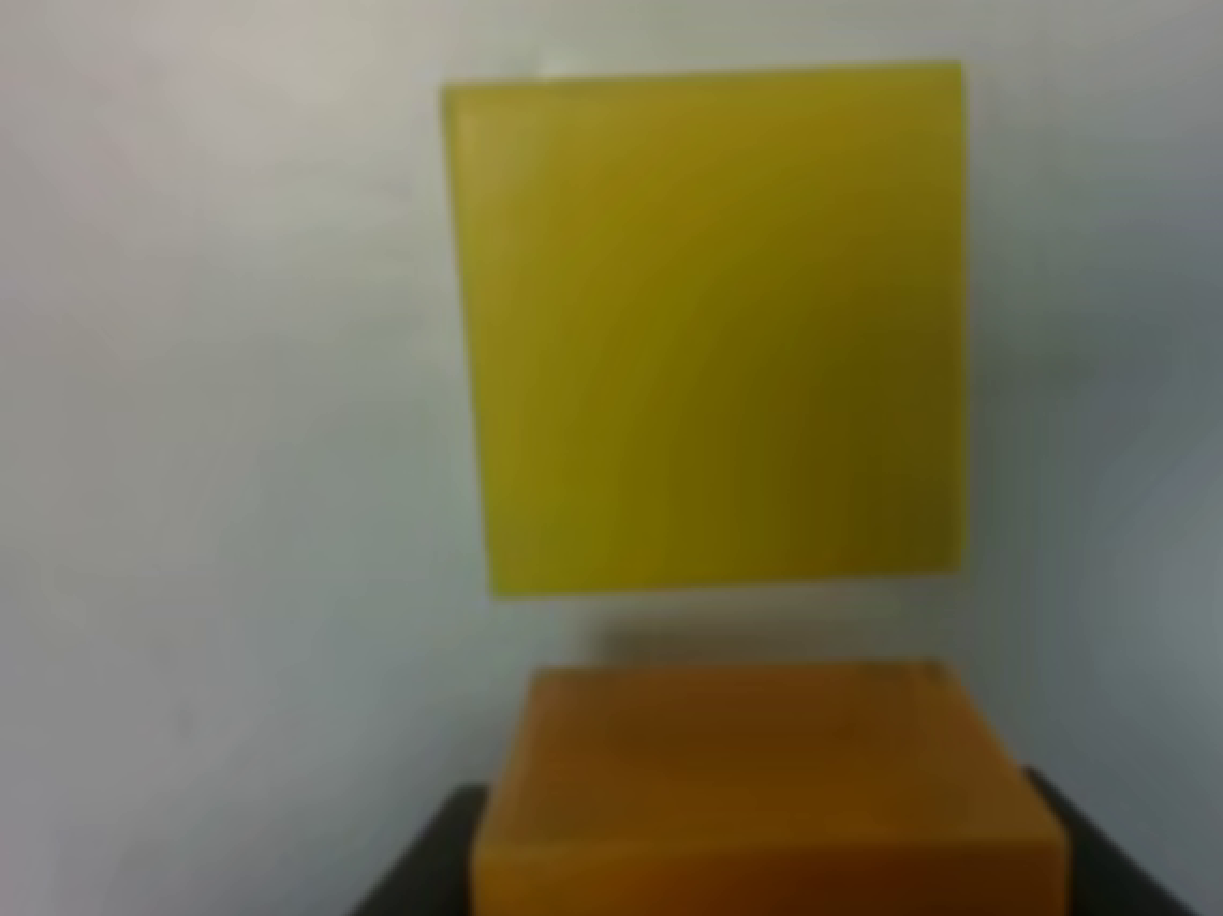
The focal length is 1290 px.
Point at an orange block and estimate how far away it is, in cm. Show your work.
Location: (721, 848)
Endpoints: (477, 846), (1065, 846)
Apparent size = 1065 − 477 = 588 px
Actual size ≈ 4.2 cm
Depth = focal length × actual size ÷ apparent size = 1290 × 4.2 ÷ 588 = 9.2 cm
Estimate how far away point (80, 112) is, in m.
0.128
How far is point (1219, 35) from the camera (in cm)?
13.8
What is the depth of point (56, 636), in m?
0.140
